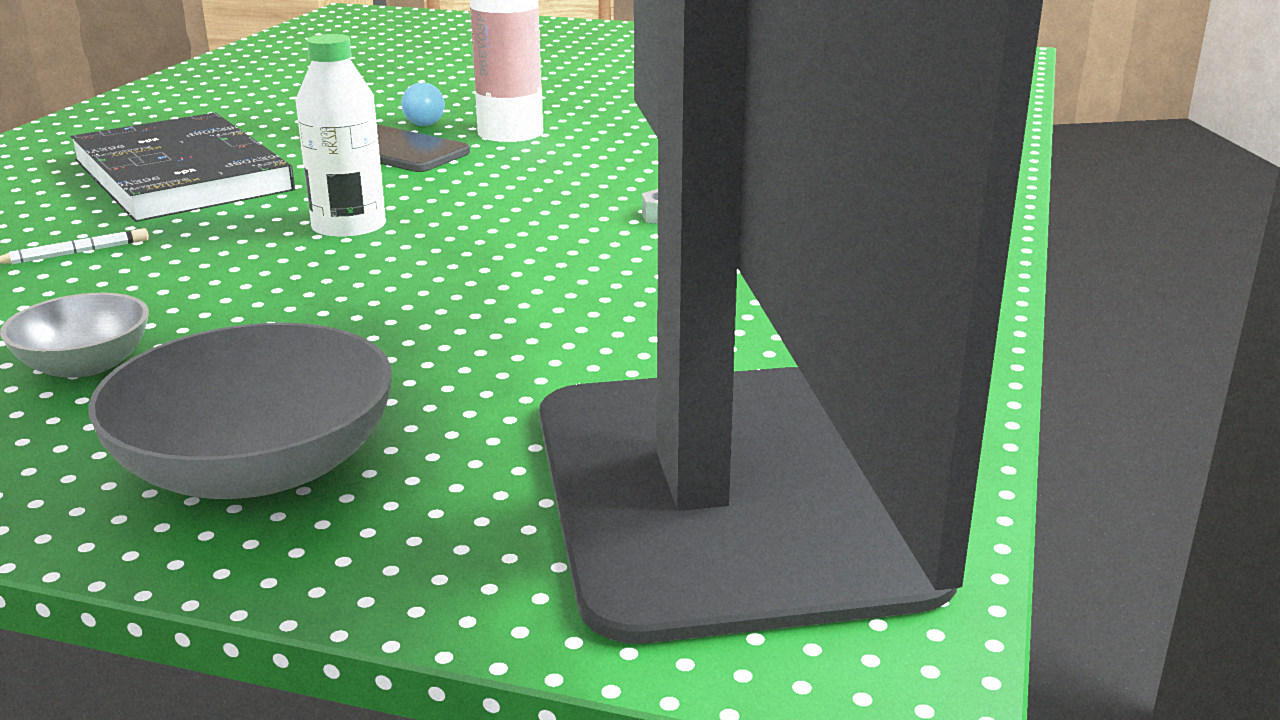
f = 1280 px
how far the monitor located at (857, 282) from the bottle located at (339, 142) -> 60.5 centimeters
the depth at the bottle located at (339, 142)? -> 91.9 centimeters
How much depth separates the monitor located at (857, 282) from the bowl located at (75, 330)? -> 38.2 centimeters
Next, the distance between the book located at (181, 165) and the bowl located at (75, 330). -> 28.6 centimeters
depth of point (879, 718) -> 49.4 centimeters
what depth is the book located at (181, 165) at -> 103.1 centimeters
